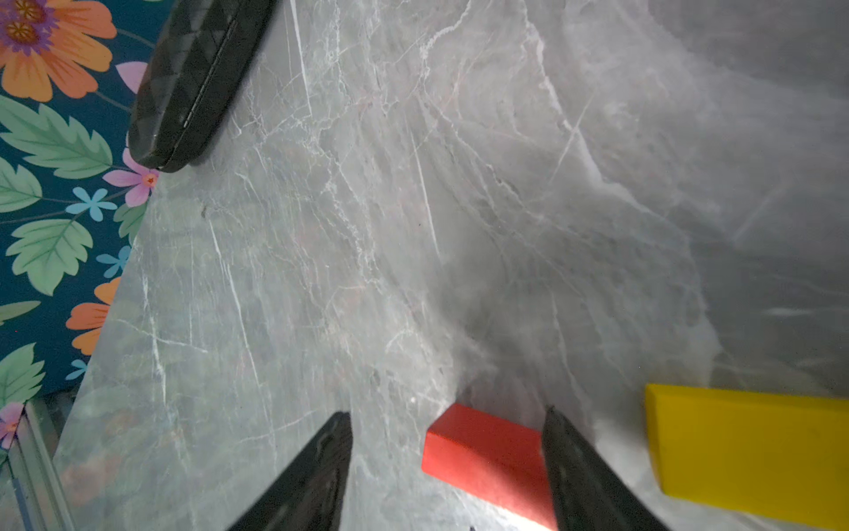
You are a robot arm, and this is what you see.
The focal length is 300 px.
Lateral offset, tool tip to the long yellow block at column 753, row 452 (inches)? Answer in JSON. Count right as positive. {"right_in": 3.8}
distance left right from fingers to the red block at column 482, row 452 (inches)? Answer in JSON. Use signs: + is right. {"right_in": 0.6}
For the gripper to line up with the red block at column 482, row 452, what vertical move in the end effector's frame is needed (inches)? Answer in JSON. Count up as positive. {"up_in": -0.7}
